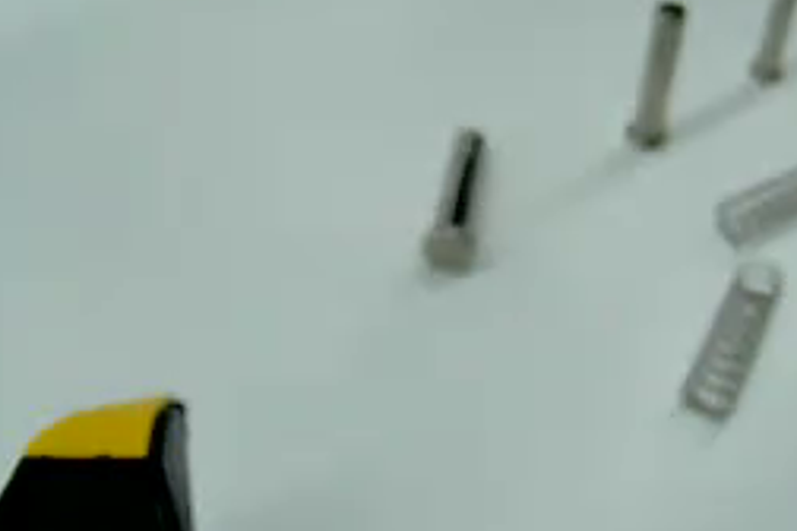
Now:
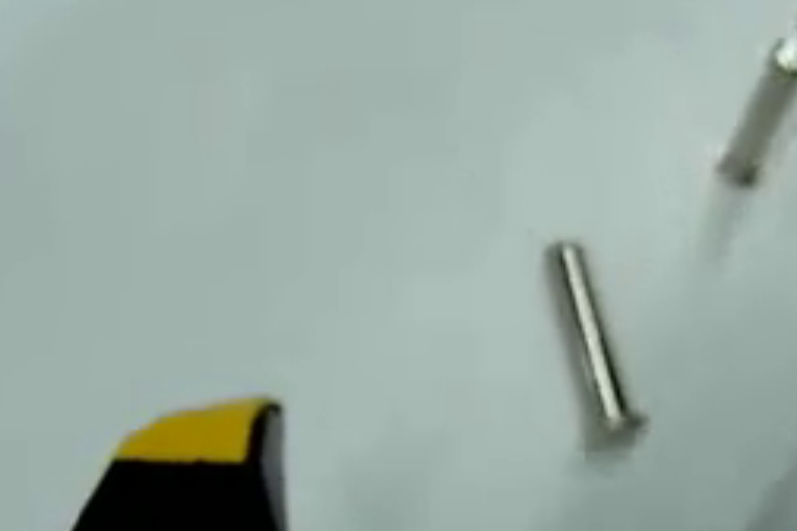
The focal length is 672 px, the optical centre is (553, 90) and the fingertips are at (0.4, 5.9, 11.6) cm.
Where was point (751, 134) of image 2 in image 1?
[649, 87]
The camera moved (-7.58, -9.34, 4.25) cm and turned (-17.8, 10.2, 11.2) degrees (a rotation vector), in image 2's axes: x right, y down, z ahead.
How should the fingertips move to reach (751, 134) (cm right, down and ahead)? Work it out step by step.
Match in image 1: (649, 87)
Lens distortion: small
Corrected for the turn = (649, 87) rotated by (17.8, -10.2, -11.2) degrees = (507, -135)
Parallax in y = -135 − 134 = -269 px
Pixels from centre = -135 − 90 = -225 px
Depth = (focal length × move down − pixels from centre × move ahead) ÷ parallax = (672 × (-9.34) − (-225) × 4.25) ÷ (-269) = (-6276.48 − (-956.25)) ÷ (-269) = -5320.23 ÷ (-269) = 19.8 cm
Right of the camera ≈ 6.0 cm
Down from the camera ≈ 1.3 cm
From the fingertips = (right, down, depth) − fingertips = (6.0, 1.3, 19.8) − (0.4, 5.9, 11.6) = (5.6, -4.6, 8.2) cm
Between the fingers? no
